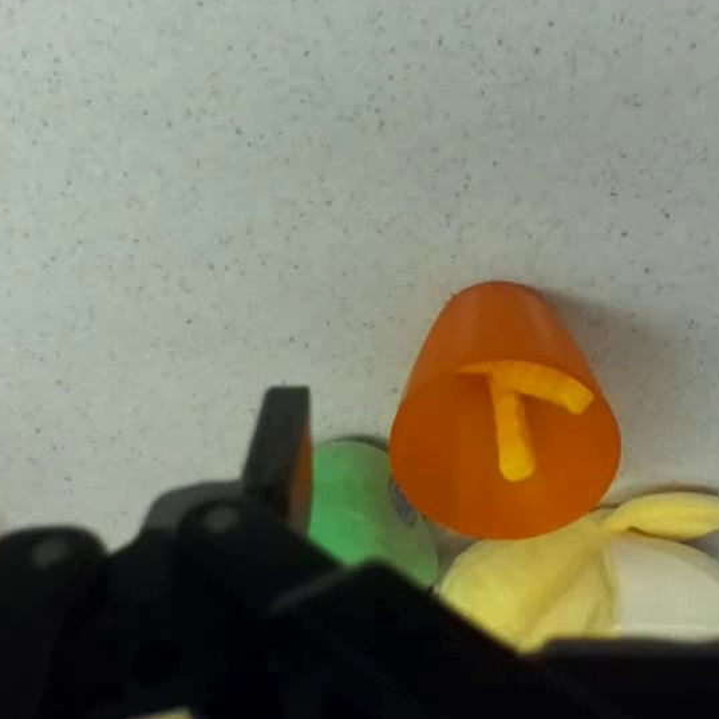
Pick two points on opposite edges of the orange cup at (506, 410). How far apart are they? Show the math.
Actual span: about 7.7 cm
Edge pixels: (392, 466), (591, 370)
Span in pixels = sqrt((591 - 392)^2 + (466 - 370)^2) = 221 px
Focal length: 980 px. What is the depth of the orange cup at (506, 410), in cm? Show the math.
Depth = focal length * actual span / span in pixels = 980 * 7.7 / 221 = 34.1 cm
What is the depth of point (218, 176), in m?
0.38
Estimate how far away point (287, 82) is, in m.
0.36
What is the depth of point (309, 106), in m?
0.36
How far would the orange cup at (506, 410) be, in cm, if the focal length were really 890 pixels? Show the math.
Depth = focal length * actual span / span in pixels = 890 * 7.7 / 221 = 31.0 cm
